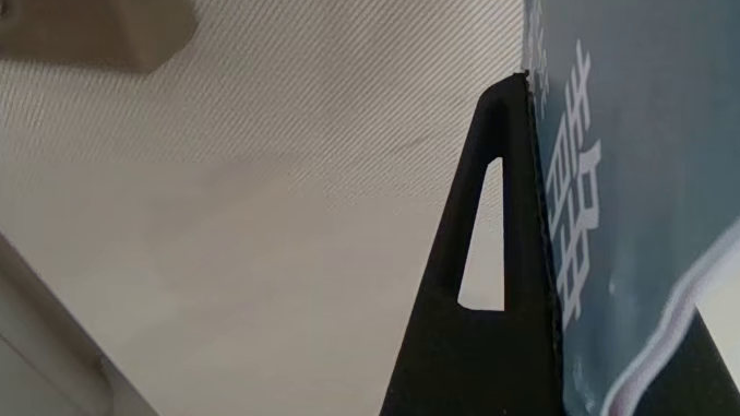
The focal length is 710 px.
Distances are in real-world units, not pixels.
* **Distance (point (463, 95), point (276, 331)):** 18.0 centimetres
* **Distance (point (318, 293), point (191, 84)):** 11.4 centimetres
* **Distance (point (427, 114), point (142, 58)):** 7.4 centimetres
* **viewer distance to point (427, 114):** 19.3 centimetres
